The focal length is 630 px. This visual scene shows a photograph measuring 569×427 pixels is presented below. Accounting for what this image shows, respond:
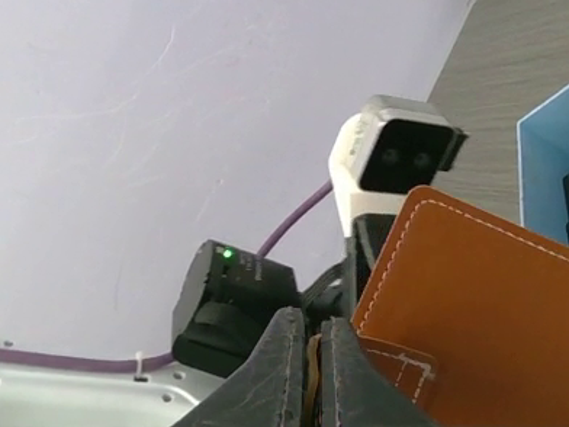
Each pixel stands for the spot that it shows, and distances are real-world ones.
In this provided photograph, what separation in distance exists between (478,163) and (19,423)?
47.2 cm

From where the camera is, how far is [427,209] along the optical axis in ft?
0.518

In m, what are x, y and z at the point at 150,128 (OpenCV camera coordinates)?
(-0.153, -0.097, 0.746)

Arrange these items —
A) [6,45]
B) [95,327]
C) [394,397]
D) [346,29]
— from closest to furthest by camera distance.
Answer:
[394,397], [6,45], [95,327], [346,29]

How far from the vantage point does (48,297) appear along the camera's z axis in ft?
2.370

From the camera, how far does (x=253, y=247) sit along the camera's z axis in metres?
0.796

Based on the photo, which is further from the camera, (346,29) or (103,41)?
(346,29)

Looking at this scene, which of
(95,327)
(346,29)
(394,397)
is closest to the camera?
(394,397)

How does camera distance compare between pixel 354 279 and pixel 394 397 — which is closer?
pixel 394 397

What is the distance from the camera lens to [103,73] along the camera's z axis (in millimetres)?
725

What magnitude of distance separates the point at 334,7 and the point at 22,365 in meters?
0.605

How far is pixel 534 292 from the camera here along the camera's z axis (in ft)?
0.516

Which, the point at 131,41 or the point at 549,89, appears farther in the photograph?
the point at 131,41

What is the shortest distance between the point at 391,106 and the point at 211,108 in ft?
1.636

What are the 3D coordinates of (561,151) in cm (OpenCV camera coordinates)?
(21.9, -4.9, 48.6)

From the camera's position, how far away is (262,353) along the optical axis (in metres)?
0.113

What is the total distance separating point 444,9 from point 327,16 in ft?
0.580

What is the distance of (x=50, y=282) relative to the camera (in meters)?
0.722

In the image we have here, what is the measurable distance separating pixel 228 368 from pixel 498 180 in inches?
13.97

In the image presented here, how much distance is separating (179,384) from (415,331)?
0.235 m

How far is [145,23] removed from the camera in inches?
28.94

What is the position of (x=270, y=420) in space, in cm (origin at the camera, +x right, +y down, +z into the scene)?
(-0.2, 2.7, 8.1)

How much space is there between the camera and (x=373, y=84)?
2.750 feet
